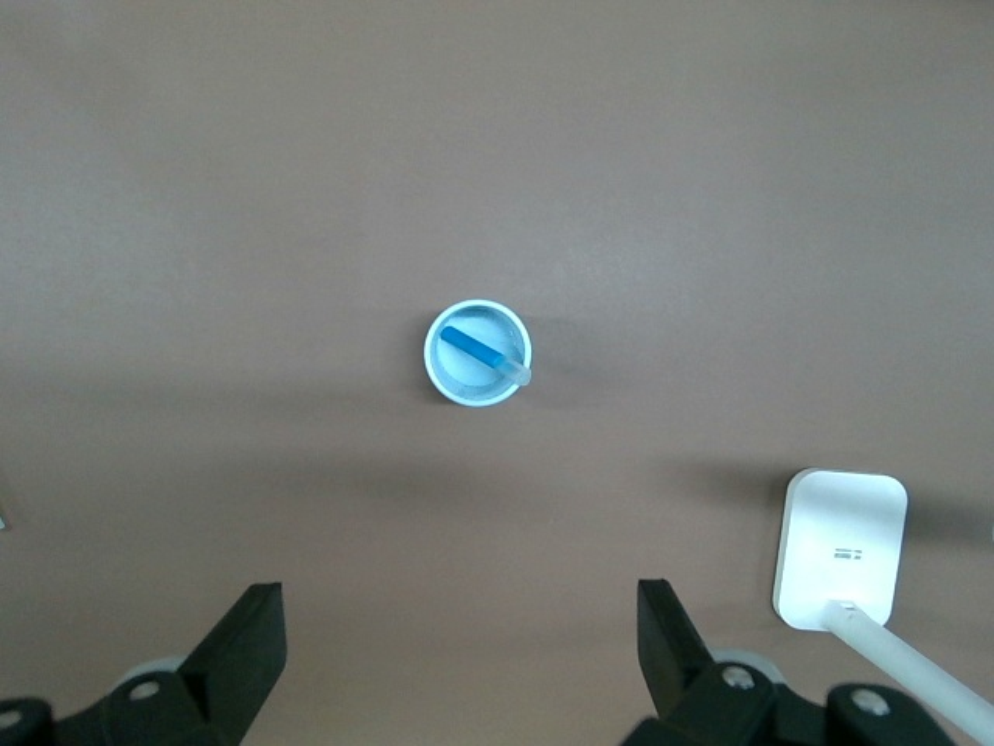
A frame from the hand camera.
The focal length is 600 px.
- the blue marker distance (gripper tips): 0.39 metres
